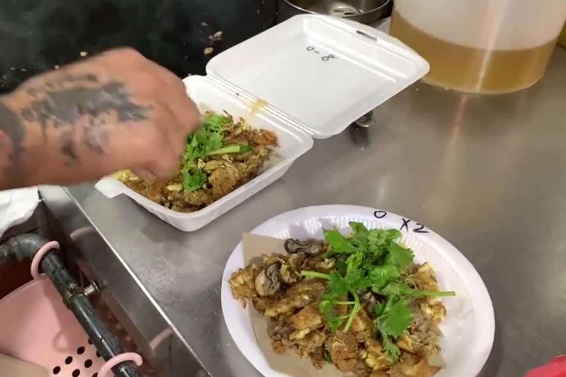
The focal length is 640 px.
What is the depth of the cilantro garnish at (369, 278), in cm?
56.2
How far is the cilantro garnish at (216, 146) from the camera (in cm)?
69.0
